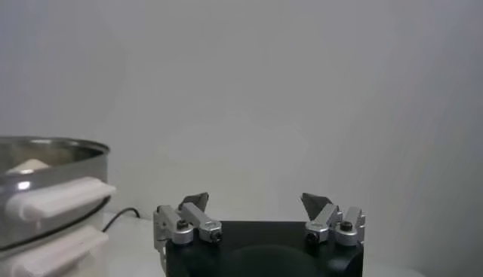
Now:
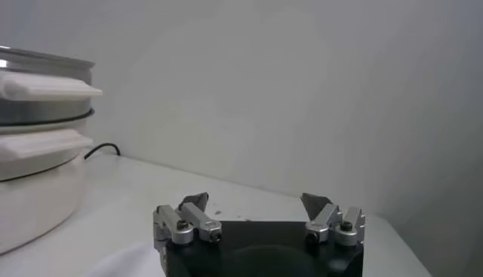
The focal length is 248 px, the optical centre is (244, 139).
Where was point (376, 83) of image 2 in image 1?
[391, 131]
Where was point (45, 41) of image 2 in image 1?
[68, 114]
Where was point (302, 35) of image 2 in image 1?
[308, 90]
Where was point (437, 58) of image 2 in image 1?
[453, 101]
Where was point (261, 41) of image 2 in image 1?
[268, 99]
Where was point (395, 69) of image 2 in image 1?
[410, 116]
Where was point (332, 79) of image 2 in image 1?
[344, 130]
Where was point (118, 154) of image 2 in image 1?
[138, 217]
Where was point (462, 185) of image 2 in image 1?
out of view
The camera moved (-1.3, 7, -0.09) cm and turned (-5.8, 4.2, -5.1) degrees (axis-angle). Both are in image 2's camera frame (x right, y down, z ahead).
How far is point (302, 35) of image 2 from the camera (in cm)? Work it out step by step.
Match in image 1: (308, 90)
Lens distortion: small
With the camera's turn undone = (308, 90) rotated by (5.8, -4.2, 5.1) degrees = (295, 70)
Parallax in y = 70 - 35 = 35 px
Pixels from centre = 70 - 139 = -69 px
Depth = (focal length * move down - pixels from centre * move ahead) / parallax = (248 * 7 - (-69) * (-0.09)) / 35 = (1736 - 6.21) / 35 = 1729.79 / 35 = 49.4 cm
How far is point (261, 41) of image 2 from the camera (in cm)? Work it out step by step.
Match in image 1: (268, 99)
Lens distortion: small
With the camera's turn undone = (268, 99) rotated by (5.8, -4.2, 5.1) degrees = (255, 75)
Parallax in y = 75 - 41 = 34 px
Pixels from centre = 75 - 139 = -64 px
Depth = (focal length * move down - pixels from centre * move ahead) / parallax = (248 * 7 - (-64) * (-0.09)) / 34 = (1736 - 5.76) / 34 = 1730.24 / 34 = 50.9 cm
